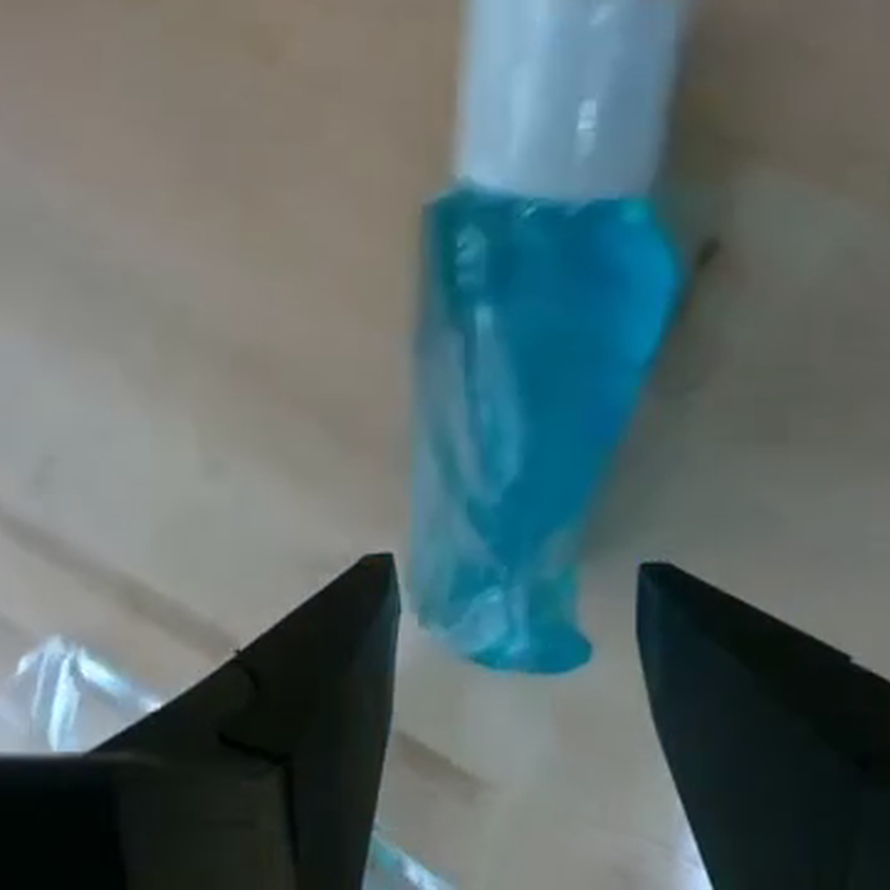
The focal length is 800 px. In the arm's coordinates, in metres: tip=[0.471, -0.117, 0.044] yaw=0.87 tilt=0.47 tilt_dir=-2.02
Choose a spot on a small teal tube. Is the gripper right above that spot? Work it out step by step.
Small teal tube: pixel (527, 423)
Spot straight below the gripper: (518, 592)
Offset right in the image ≈ 0.001 m
Offset up in the image ≈ 0.027 m
Image right, in the arm's axes = (cos(yaw), sin(yaw)) = (cos(0.87), sin(0.87)) = (0.645, 0.764)
Image up, in the arm's axes = (-sin(yaw), cos(yaw)) = (-0.764, 0.645)
Move = offset right * image right + offset up * image up = 0.001 * (0.645, 0.764) + 0.027 * (-0.764, 0.645) = (-0.020, 0.018) m
New position = tip + move = (0.471, -0.117) + (-0.020, 0.018) = (0.451, -0.099) m
Distance to move = sqrt((-0.020)^2 + 0.018^2) = 0.027 m
Lined up (within 0.02 m)? 0.027 >= 0.02, so no
